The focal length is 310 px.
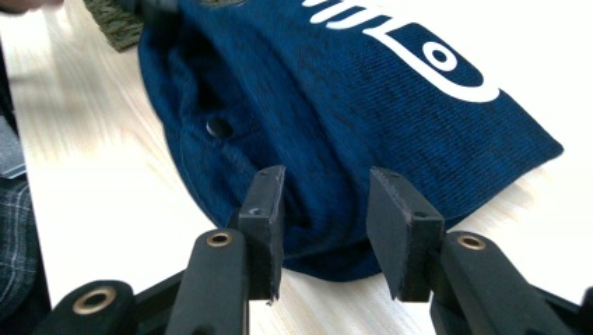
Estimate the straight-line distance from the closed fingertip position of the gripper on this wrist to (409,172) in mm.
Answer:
38

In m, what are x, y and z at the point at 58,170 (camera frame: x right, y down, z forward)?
(-0.168, 0.003, 0.213)

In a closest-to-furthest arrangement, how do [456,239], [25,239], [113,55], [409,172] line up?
[456,239] → [409,172] → [25,239] → [113,55]

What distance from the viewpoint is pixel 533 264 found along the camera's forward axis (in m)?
0.147

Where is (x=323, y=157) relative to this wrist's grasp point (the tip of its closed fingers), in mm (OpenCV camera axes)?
(2, -11, 7)

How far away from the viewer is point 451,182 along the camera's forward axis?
0.409ft

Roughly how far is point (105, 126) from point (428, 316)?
0.822 ft

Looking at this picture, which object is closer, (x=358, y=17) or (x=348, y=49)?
(x=348, y=49)

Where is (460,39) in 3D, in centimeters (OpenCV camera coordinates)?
(13.9, -10.8, 25.4)

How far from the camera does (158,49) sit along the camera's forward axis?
16.7 centimetres

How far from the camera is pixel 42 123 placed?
9.65 inches

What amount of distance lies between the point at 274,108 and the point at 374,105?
0.149ft

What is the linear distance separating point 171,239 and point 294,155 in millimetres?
101

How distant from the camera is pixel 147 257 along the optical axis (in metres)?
0.169

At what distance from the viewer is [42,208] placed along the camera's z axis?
0.641 ft

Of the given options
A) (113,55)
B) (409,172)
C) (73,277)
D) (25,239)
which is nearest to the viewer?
(409,172)

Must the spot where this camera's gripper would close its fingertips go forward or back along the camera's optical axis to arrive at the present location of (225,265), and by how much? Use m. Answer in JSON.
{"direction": "back", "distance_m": 0.053}

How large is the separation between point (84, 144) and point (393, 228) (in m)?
0.237

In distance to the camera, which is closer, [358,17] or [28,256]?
[358,17]

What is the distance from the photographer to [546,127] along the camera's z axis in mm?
193

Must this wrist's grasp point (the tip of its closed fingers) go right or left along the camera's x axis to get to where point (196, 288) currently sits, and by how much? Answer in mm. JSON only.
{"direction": "left", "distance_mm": 26}

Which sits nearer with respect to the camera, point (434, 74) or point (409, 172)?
point (409, 172)

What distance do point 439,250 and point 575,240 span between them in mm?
134

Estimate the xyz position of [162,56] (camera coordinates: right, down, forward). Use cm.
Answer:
(-7.4, -6.1, 16.7)

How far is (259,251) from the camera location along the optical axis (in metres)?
0.073

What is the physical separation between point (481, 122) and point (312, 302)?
0.399 ft

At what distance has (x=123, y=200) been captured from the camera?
0.631 ft
